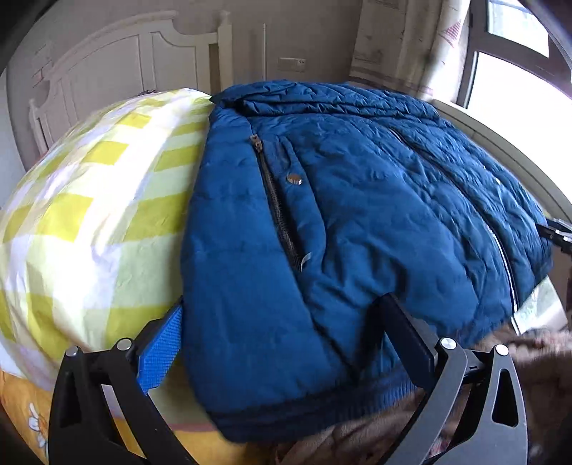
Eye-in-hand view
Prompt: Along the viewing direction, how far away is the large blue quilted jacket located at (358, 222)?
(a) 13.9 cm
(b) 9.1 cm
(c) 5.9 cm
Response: a

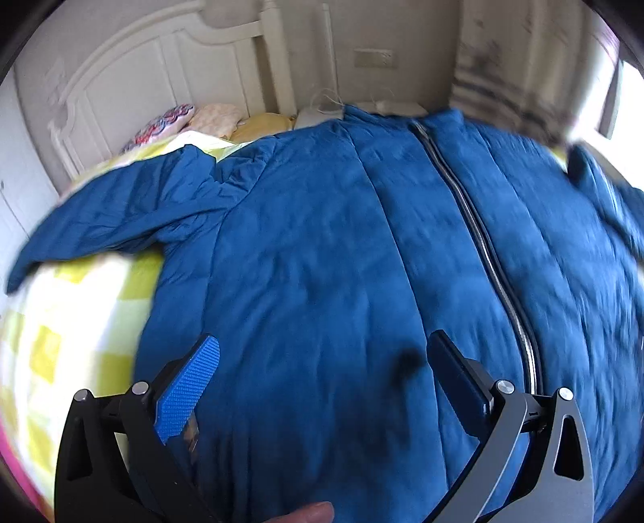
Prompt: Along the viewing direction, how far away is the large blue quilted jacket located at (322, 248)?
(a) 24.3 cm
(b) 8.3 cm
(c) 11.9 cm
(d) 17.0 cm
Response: d

